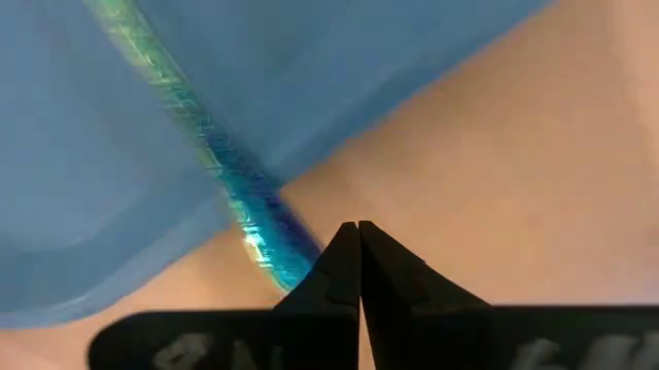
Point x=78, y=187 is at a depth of 11.6 cm.
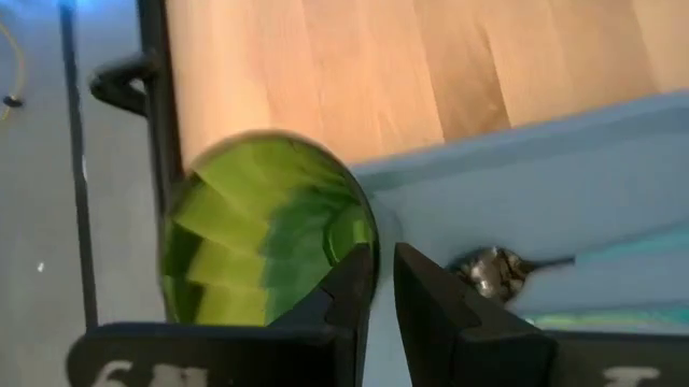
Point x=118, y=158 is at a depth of 131.8 cm.
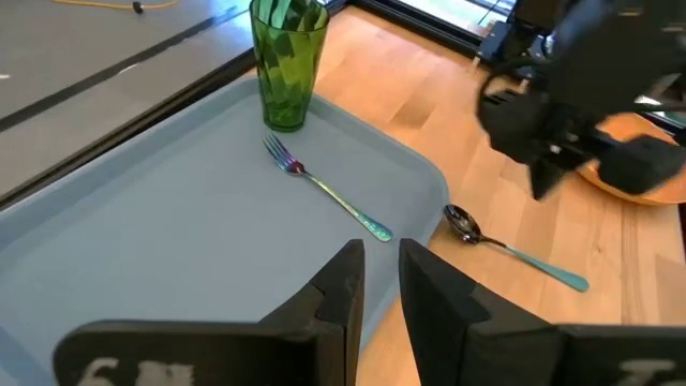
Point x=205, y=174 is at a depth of 42.9 cm.
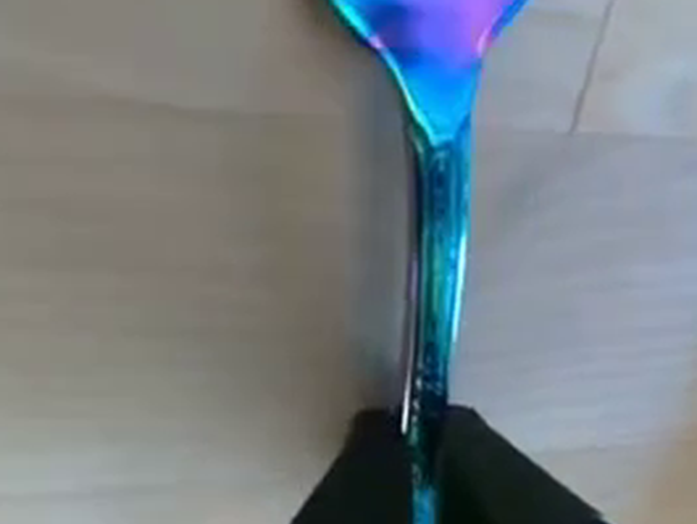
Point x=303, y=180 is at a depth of 8.7 cm.
